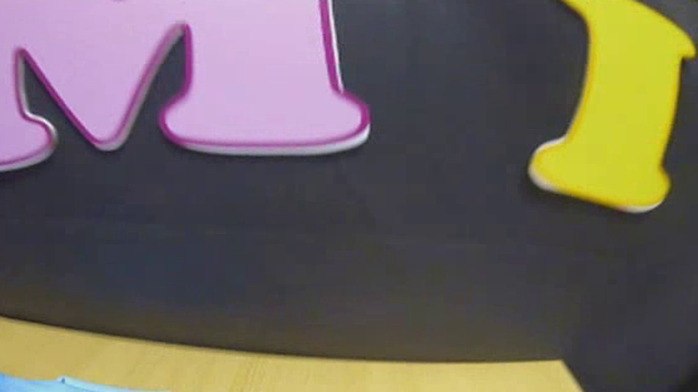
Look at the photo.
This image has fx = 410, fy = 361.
What distance separates point <208, 258> from the camera?
Answer: 360 mm
Can you tell how far point <414, 217> is from the camera?
Answer: 359 mm
At what distance from the camera does point <434, 308> appear?
Answer: 424 mm
Estimate depth: point <498, 366>.
Answer: 546 mm
Give the 3D distance separating point <414, 217> and point <434, 308>.
Answer: 139 mm
Say how much deeper point <149, 299> sits than point <256, 147>.
Answer: 78 mm
200 mm — is point <332, 90> closer than that to the camera? Answer yes or no.
Answer: No
Estimate the distance that separates point <256, 147> and point <332, 90>.
Answer: 78 mm
